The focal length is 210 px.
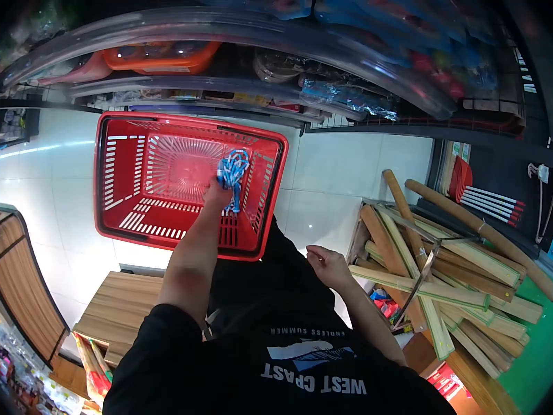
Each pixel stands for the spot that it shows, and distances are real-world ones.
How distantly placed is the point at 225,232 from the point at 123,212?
314mm

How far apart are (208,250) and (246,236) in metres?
0.20

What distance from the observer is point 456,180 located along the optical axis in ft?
3.84

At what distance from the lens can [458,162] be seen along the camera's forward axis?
1.15 m

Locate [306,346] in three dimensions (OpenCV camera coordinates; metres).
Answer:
(0.042, 0.192, 0.247)

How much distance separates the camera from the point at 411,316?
2.873 feet

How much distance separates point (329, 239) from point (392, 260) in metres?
0.50

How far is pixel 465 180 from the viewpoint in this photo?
44.92 inches

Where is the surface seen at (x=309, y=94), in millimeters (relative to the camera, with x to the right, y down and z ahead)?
(70, -236, 394)

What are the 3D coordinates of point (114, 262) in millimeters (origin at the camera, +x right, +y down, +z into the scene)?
(-1101, 371, 1095)

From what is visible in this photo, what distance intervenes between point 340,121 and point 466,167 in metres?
1.37

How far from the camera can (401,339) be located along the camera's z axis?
147.4cm

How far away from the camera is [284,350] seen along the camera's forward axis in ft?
0.76

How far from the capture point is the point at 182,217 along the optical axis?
1.984 ft

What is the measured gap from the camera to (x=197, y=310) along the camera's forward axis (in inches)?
10.38

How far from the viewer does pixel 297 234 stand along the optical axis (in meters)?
1.41

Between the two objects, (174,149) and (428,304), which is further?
(428,304)

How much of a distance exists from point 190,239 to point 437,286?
1223mm

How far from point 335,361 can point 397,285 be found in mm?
987
